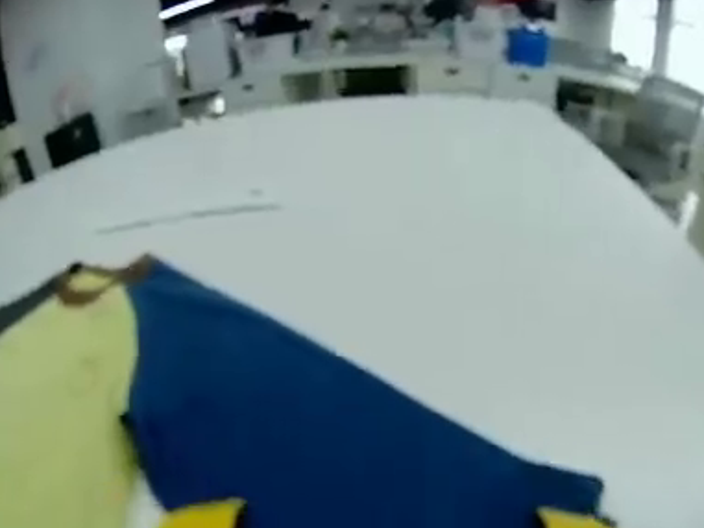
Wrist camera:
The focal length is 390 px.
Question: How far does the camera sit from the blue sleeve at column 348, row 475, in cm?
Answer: I'd say 15.5 centimetres.

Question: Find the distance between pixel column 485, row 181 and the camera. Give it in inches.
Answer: Around 16.5 inches.

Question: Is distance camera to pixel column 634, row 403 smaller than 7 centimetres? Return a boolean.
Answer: False

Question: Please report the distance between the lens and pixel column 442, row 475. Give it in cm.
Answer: About 15.0 centimetres.

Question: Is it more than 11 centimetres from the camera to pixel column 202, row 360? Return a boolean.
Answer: True

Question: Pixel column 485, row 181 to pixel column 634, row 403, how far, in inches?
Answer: The distance is about 12.0 inches.

